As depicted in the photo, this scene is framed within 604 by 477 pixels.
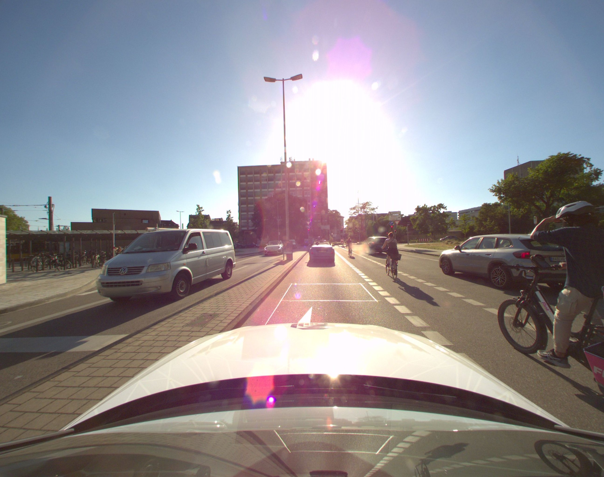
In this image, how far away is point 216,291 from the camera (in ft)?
19.7

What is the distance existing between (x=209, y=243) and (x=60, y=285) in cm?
624

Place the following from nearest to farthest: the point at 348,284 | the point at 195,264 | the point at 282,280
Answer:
the point at 195,264
the point at 348,284
the point at 282,280

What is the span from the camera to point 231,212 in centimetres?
3288

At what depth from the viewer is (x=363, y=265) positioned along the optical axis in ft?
41.9

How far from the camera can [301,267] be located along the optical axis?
11.7 m

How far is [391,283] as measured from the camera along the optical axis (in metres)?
7.46

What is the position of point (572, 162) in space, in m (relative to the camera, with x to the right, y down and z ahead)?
(32.64, -9.04, 27.71)

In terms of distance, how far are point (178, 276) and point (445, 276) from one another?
9116 millimetres

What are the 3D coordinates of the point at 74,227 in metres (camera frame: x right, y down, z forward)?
(-29.53, -1.25, 28.79)

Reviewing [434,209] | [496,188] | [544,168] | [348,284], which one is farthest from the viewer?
[434,209]

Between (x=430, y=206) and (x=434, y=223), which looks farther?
(x=430, y=206)

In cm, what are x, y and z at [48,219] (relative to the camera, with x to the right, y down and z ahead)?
(-2833, -187, 2481)

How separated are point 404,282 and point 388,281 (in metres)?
0.52

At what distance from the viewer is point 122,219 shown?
38.5 meters

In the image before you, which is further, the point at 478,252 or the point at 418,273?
the point at 418,273

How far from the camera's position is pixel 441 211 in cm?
7091

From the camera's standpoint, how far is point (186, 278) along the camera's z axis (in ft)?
20.4

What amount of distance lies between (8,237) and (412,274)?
17.2 meters

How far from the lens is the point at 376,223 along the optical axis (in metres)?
70.2

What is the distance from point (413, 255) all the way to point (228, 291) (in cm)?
1732

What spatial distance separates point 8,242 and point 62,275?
327 cm

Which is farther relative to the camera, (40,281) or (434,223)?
(434,223)
